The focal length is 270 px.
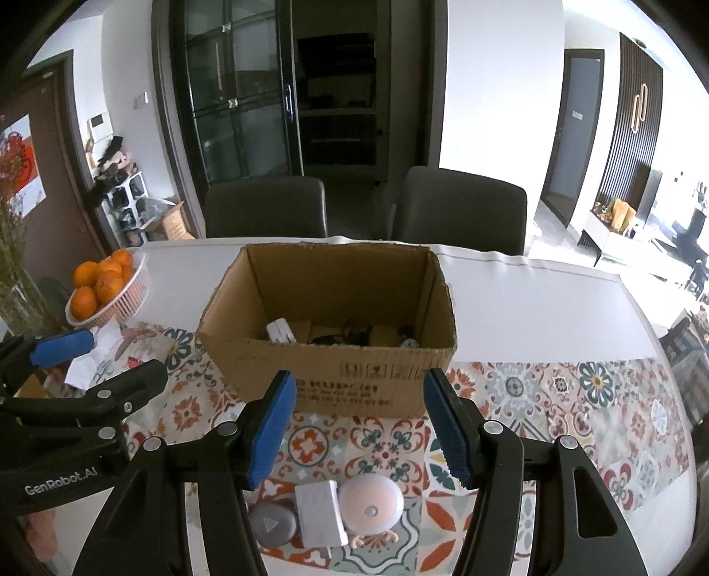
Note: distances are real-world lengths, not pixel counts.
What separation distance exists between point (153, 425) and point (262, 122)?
1486mm

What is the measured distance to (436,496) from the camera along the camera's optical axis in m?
0.242

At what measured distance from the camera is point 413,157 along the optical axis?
1345 millimetres

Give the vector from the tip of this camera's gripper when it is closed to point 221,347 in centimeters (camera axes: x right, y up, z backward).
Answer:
(-12.4, -0.1, -9.3)

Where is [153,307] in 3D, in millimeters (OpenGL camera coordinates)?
(-433, -6, -457)

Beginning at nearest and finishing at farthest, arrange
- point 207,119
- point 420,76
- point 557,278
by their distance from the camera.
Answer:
point 557,278 → point 420,76 → point 207,119

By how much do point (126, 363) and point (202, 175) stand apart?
1.576m

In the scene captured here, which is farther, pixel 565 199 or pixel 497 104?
pixel 565 199

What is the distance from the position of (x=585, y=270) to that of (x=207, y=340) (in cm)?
79.7

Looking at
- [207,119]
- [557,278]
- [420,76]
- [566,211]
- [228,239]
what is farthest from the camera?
[566,211]

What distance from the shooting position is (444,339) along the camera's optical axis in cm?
24.0

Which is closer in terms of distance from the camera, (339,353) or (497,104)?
(339,353)

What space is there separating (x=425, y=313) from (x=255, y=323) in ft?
0.740

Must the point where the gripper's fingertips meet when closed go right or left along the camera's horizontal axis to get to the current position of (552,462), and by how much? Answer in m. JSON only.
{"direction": "right", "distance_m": 0.060}

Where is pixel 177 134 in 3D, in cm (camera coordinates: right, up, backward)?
(-109.2, 102.9, -114.0)

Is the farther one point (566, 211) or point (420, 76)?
point (566, 211)

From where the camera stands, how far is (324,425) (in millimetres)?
310

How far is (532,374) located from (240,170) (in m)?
1.711

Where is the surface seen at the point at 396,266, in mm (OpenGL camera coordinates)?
(45, 47, -323)

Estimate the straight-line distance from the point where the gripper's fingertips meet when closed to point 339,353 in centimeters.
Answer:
8.3

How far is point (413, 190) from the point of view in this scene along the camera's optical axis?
2.252 feet

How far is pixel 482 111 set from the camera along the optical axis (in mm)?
927

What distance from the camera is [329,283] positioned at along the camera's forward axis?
34.9 cm

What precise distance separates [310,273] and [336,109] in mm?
3013

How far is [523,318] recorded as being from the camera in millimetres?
423

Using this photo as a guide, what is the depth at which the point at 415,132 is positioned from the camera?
1236 millimetres

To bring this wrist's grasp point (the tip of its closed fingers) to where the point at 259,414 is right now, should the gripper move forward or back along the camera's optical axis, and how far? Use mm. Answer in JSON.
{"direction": "back", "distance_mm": 43}
